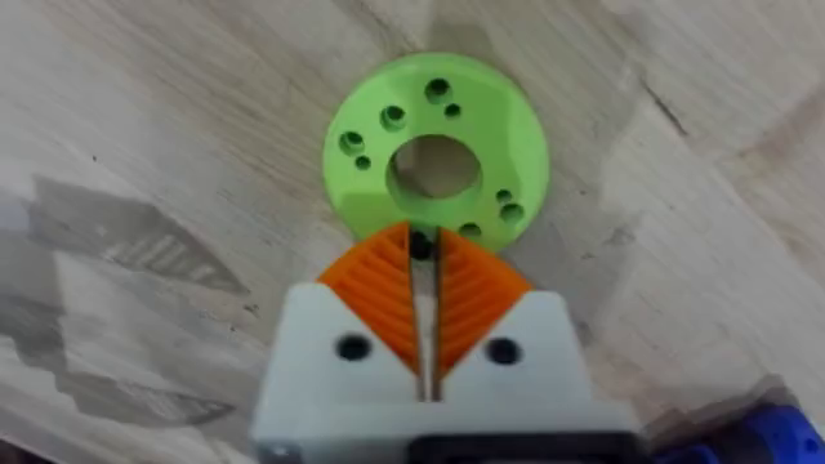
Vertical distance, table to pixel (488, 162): 20 mm
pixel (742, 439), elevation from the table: 18 mm
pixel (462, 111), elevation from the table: 20 mm
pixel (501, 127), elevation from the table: 19 mm
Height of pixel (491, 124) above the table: 19 mm
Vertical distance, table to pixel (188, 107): 0 mm
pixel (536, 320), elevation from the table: 98 mm
